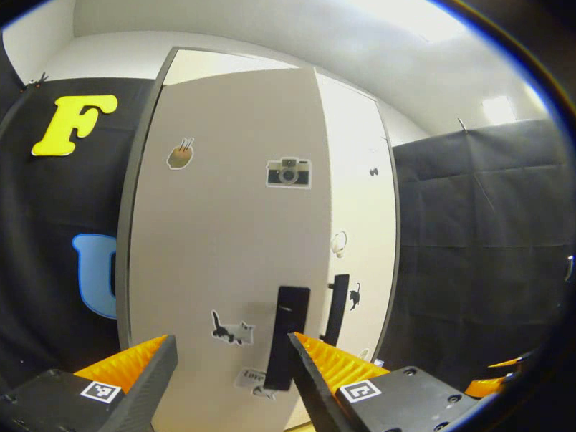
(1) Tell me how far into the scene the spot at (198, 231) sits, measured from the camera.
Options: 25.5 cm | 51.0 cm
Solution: 25.5 cm
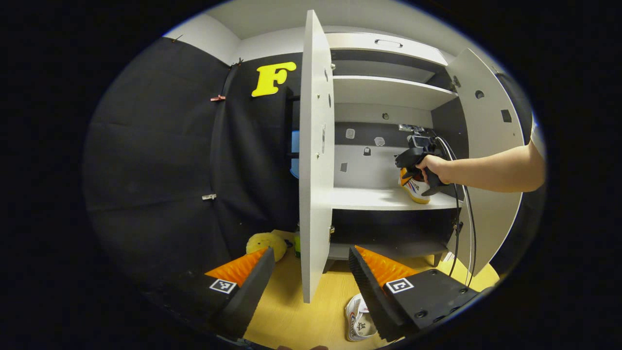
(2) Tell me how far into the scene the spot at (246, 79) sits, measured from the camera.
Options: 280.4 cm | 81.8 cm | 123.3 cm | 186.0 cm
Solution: 81.8 cm
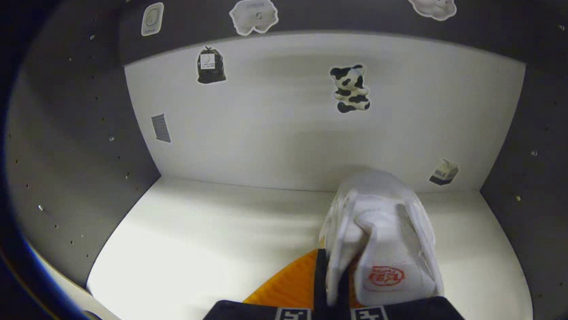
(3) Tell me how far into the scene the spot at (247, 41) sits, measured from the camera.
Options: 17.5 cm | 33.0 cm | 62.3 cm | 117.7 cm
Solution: 17.5 cm
